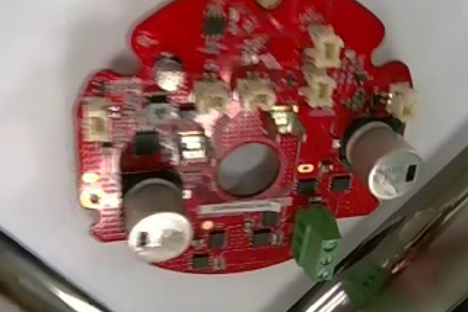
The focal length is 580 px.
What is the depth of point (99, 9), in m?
0.14
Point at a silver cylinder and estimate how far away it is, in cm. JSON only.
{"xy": [155, 216], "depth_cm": 13.9}
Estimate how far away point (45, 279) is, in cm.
16.2
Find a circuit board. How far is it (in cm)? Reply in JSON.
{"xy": [290, 70], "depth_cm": 14.7}
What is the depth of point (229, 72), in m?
0.14
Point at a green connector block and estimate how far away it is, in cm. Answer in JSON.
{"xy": [315, 242], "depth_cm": 16.2}
